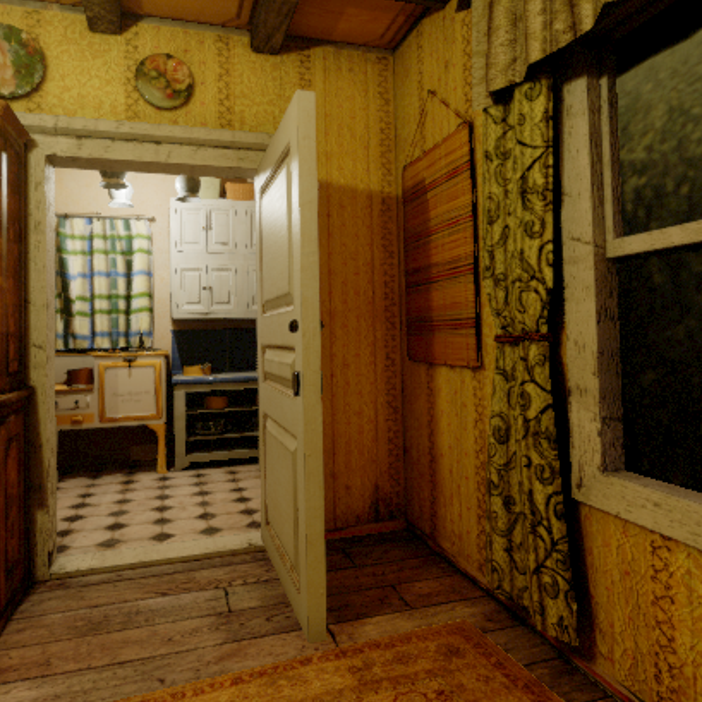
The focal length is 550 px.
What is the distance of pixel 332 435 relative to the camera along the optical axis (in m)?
3.23

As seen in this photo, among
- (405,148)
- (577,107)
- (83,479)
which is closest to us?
(577,107)

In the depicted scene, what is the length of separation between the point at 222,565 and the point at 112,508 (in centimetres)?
139

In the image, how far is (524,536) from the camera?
6.88 ft

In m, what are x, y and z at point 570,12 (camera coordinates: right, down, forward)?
(0.67, -1.03, 1.62)

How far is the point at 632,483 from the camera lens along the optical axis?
1730 mm

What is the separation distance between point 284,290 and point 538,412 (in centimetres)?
114

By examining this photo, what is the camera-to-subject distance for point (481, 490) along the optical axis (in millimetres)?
2557

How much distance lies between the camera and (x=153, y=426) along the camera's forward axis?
480 cm

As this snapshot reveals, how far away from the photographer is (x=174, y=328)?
5423 millimetres

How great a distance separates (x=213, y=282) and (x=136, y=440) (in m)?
1.73

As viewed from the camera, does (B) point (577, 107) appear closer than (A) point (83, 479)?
Yes

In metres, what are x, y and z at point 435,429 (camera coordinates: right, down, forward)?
(0.44, 0.41, 2.97)

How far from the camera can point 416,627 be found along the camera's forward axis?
2.29 m

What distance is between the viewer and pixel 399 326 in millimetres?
3344

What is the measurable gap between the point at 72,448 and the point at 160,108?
357 cm

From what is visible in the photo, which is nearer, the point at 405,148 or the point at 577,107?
the point at 577,107

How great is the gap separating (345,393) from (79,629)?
1689mm

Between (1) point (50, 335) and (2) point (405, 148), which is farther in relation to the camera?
(2) point (405, 148)

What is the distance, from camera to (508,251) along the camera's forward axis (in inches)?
82.5

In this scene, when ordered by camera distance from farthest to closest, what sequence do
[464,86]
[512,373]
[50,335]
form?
[50,335], [464,86], [512,373]

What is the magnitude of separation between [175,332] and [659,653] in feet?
15.4

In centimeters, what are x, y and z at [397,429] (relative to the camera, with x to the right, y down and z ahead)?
(28, 46, 336)
